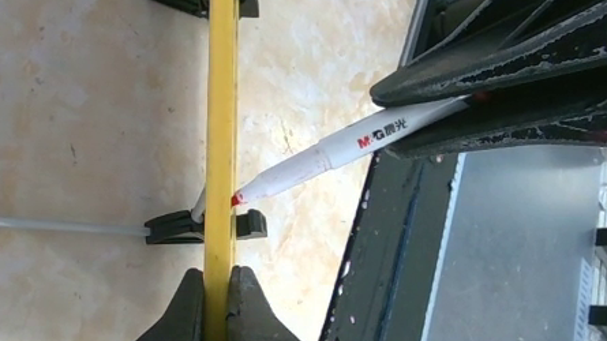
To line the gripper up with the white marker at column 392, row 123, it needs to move 4.9 centimetres right.
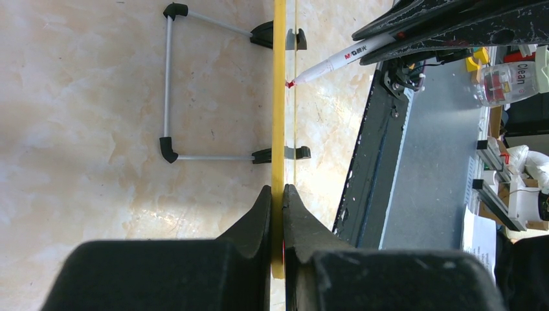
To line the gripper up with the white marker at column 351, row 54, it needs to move 4.9 centimetres right.
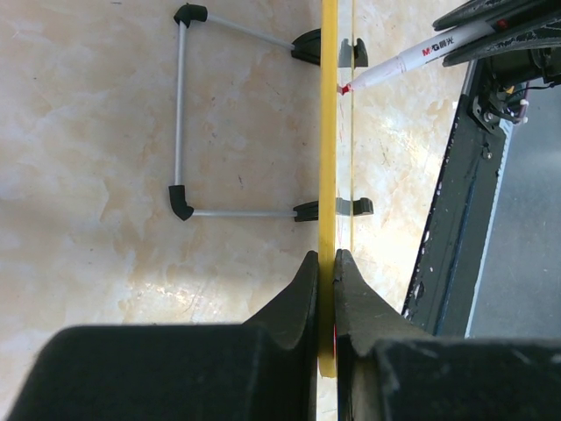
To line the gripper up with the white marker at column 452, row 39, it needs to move 5.8 centimetres right.
